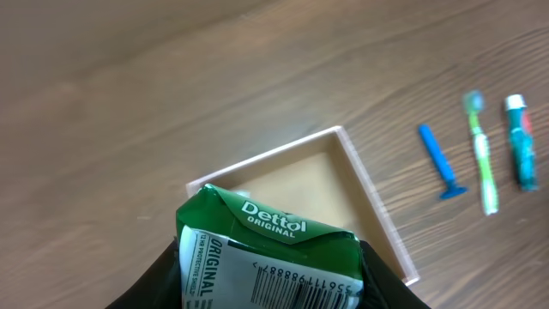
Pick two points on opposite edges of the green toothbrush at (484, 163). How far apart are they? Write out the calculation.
Physical span ≈ 19.5 cm
Endpoints: (471, 91), (494, 213)
Span in the image = sqrt((494 - 471)^2 + (213 - 91)^2) = 124 px
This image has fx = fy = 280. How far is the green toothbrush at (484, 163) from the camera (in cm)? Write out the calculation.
Distance = focal length * physical span / span in the image = 280 * 19.5 / 124 = 44.0 cm
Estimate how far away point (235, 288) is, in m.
0.07
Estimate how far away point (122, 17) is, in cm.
50.7
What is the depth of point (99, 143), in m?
0.44
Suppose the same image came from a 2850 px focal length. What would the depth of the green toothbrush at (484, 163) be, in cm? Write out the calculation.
Distance = focal length * physical span / span in the image = 2850 * 19.5 / 124 = 448.2 cm
